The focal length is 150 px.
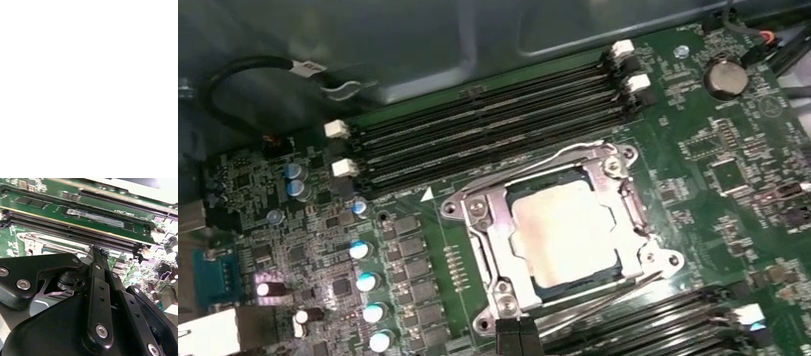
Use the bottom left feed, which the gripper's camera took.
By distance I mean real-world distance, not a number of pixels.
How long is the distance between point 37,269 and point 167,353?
0.273ft

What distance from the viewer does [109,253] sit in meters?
0.171

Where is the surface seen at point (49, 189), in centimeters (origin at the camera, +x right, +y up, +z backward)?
(-3.5, 6.8, -13.1)

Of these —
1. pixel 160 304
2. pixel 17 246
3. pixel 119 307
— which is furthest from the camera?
pixel 160 304

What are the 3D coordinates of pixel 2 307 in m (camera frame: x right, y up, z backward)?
(-0.039, -0.018, -0.068)

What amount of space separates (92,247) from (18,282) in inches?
3.88

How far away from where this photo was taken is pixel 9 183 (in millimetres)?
132

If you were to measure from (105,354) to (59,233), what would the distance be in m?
0.124

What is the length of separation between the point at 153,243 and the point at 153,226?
0.077 feet

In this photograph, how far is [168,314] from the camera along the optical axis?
0.697 ft

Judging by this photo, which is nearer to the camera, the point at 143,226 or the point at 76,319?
the point at 76,319

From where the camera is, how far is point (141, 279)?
0.193 m

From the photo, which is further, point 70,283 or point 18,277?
point 70,283

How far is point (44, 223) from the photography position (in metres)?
0.151

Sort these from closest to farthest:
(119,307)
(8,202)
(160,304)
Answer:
(119,307) → (8,202) → (160,304)

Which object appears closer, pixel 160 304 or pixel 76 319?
pixel 76 319

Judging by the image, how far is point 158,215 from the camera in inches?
5.00

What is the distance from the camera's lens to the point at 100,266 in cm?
12.6

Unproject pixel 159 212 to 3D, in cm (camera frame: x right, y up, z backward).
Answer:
(5.7, 4.4, -12.4)

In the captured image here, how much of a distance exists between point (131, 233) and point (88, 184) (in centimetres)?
7.1

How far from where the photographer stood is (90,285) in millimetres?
90

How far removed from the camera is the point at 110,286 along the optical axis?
0.366ft
